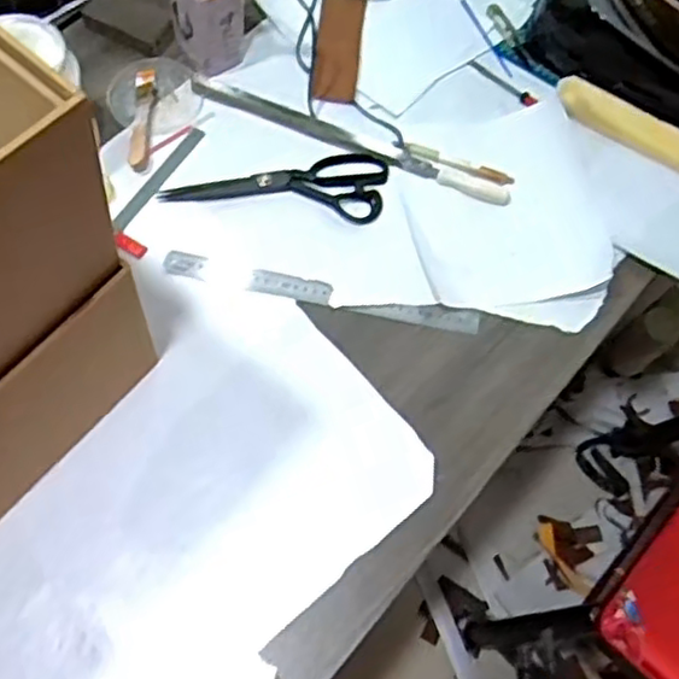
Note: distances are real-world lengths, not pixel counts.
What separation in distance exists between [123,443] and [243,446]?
4.21 inches

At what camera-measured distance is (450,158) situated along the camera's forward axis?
83.4 centimetres

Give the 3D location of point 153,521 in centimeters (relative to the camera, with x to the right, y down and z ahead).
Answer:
(-16.2, 15.8, 67.9)

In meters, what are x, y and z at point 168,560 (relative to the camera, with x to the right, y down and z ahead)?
(-0.147, 0.189, 0.670)

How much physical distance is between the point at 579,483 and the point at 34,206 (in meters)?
1.16

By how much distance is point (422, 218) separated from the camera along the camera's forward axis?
2.637ft

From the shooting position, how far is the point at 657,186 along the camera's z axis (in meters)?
0.82

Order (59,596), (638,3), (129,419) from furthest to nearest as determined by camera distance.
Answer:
(638,3) → (129,419) → (59,596)

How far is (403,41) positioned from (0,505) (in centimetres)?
65.0

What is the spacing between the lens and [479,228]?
79.5 cm

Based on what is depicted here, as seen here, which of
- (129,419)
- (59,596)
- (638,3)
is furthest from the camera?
(638,3)

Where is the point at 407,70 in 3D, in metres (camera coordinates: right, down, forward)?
(0.076, -0.305, 0.879)

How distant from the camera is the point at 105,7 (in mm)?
895

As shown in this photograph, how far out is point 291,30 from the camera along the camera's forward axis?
875 mm

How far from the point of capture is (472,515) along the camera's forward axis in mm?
1360

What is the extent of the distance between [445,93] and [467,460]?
1.346 ft

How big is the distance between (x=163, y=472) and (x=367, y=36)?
1.773ft

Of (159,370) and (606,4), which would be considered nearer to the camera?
(159,370)

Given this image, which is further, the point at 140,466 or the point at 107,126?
the point at 107,126

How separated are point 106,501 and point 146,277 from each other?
0.22 meters

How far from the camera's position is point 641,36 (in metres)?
0.81

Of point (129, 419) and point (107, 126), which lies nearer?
point (129, 419)

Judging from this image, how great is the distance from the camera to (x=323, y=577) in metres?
0.67
